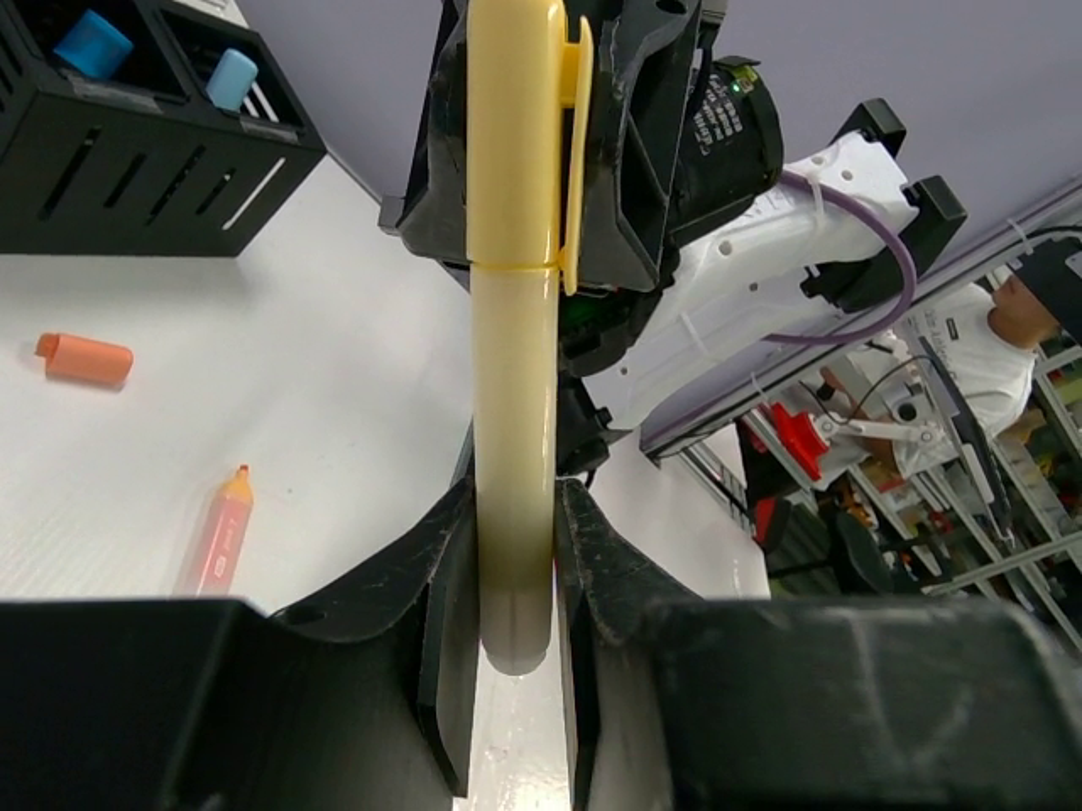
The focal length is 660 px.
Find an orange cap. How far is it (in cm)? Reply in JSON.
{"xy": [76, 359], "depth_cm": 37.2}
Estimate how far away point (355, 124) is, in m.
0.751
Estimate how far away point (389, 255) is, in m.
0.707
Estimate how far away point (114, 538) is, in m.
0.353
